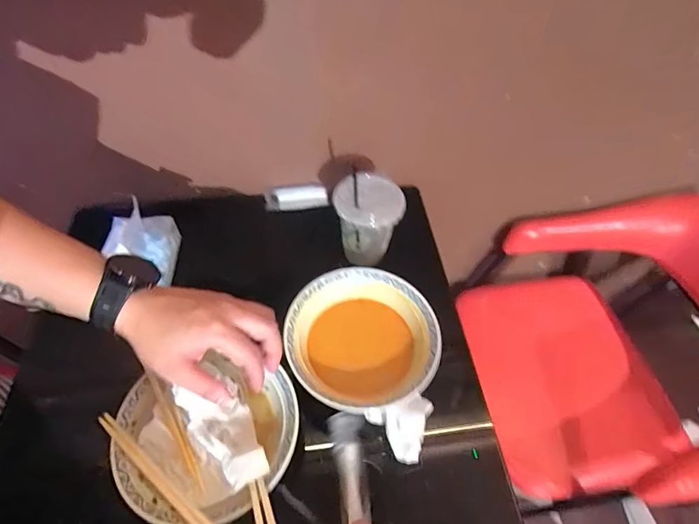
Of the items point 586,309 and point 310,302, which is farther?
point 586,309

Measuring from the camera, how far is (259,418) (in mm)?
480

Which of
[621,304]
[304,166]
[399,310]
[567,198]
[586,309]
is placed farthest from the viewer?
[621,304]

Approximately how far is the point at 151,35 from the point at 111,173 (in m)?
0.279

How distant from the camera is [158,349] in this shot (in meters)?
0.355

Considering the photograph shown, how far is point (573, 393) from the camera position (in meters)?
0.880

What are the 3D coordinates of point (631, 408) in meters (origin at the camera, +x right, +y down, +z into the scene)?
(0.587, 0.305, 0.866)

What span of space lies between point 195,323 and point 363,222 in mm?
267

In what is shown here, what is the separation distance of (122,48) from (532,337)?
930 mm

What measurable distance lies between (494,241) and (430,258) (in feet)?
0.916

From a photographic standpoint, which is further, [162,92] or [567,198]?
[567,198]

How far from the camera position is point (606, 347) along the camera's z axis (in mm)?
933

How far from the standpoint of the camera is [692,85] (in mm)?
618

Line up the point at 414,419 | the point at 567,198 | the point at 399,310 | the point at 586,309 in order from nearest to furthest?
the point at 414,419, the point at 399,310, the point at 567,198, the point at 586,309

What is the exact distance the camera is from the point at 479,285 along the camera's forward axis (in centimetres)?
105.5

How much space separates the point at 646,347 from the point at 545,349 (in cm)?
74.3

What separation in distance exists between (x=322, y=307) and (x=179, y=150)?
352 millimetres

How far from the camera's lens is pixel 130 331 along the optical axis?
35.7 cm

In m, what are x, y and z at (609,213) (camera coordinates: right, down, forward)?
(0.553, -0.104, 0.884)

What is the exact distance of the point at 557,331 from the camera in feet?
3.109

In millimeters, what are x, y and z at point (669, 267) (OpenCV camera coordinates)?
(690, 13, 894)

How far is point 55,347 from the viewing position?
2.955 ft

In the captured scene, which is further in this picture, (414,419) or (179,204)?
(179,204)
